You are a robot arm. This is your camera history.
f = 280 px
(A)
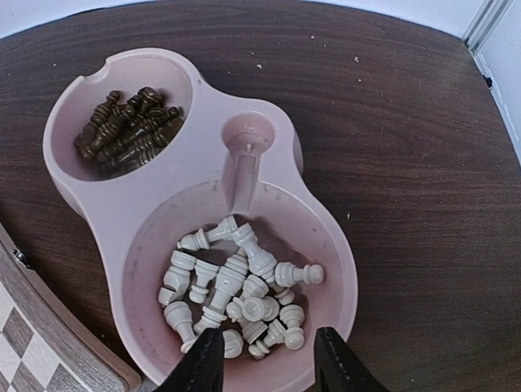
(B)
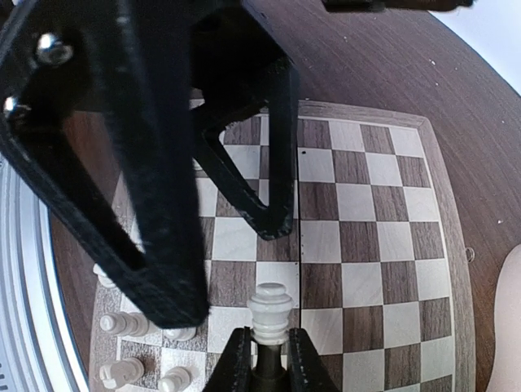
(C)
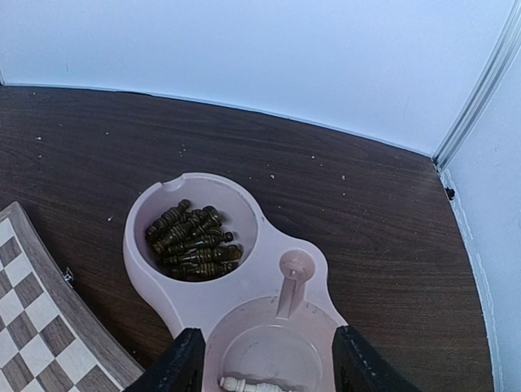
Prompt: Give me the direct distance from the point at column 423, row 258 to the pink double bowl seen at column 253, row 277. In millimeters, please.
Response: 253

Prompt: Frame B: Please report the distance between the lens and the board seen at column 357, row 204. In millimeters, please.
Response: 198

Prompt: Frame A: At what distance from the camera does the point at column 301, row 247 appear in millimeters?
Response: 169

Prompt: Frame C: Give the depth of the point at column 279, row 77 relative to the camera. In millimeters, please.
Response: 473

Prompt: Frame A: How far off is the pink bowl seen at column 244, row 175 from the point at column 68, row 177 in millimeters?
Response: 122

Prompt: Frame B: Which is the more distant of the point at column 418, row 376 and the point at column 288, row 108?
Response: point at column 418, row 376

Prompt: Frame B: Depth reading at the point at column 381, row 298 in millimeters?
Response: 168

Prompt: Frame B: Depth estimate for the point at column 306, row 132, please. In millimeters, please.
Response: 225

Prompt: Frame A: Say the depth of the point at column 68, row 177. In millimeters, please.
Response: 156

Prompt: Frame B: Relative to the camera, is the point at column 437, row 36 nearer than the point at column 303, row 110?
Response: no

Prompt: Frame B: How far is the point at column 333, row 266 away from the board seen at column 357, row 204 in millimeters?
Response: 51

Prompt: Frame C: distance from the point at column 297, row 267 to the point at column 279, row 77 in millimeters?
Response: 355

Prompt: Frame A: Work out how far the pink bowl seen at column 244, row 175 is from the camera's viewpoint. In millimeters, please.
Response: 177

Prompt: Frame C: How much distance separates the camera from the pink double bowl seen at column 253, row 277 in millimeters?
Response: 230

